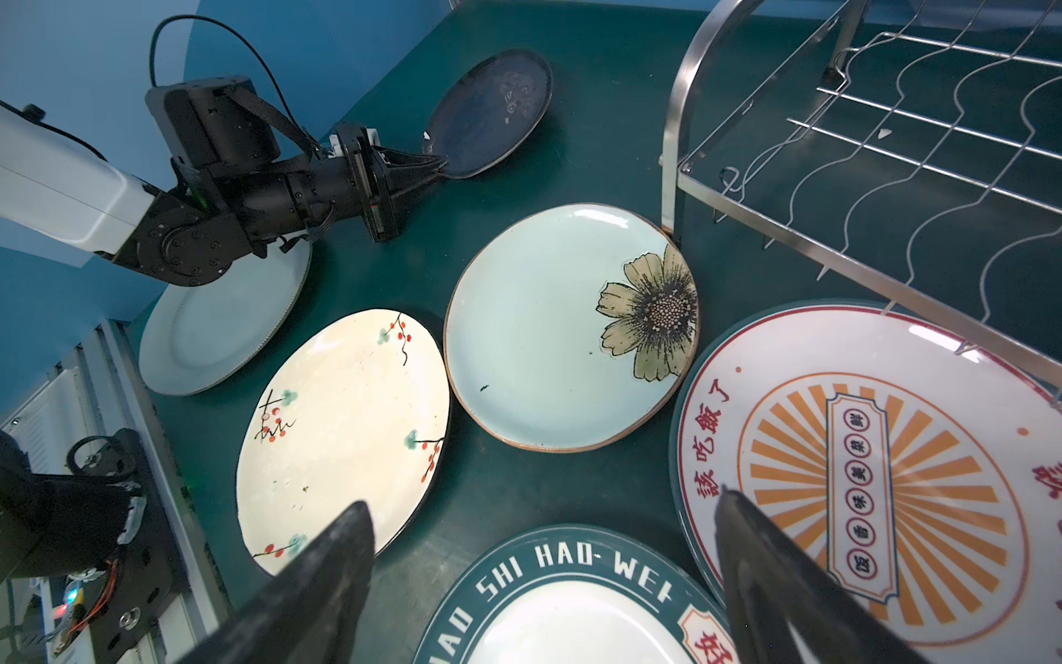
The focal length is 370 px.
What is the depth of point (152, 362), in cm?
42.3
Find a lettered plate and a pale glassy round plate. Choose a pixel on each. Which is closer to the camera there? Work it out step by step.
Lettered plate: at (573, 596), depth ≈ 21.7 cm
Pale glassy round plate: at (573, 314), depth ≈ 30.3 cm
Compare the depths: 21.7 < 30.3
Closer to the camera: lettered plate
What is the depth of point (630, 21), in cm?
48.3
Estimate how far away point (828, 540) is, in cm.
20.0
